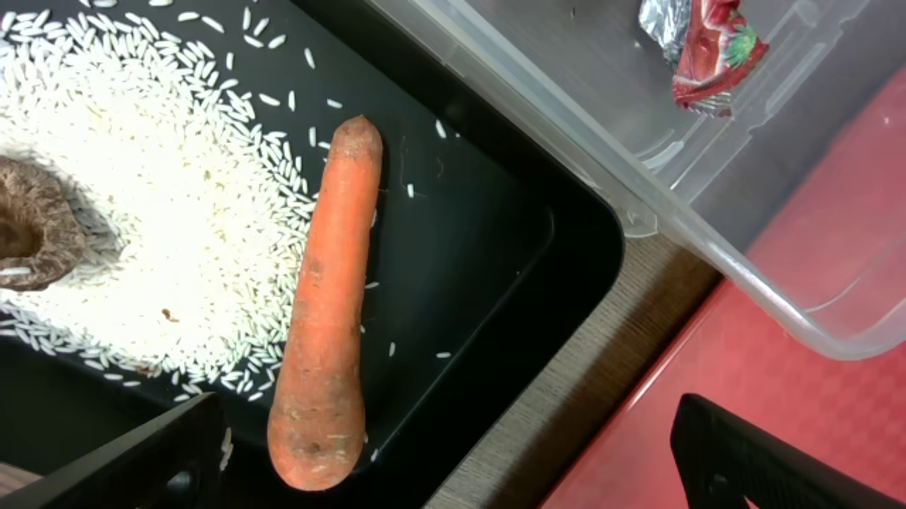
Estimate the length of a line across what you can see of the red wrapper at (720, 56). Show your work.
Physical size ≈ 2.4 cm
Edge pixels: (684, 47), (755, 65)
Size in pixels = √((755 − 684)² + (65 − 47)²) = 73 px
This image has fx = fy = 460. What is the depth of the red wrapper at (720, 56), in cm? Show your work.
Depth = focal length × physical size / size in pixels = 460 × 2.4 / 73 = 15.1 cm
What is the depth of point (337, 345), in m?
0.170
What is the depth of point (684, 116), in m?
0.190
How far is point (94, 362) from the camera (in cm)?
18.3
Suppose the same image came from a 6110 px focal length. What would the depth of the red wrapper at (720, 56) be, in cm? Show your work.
Depth = focal length × physical size / size in pixels = 6110 × 2.4 / 73 = 200.9 cm
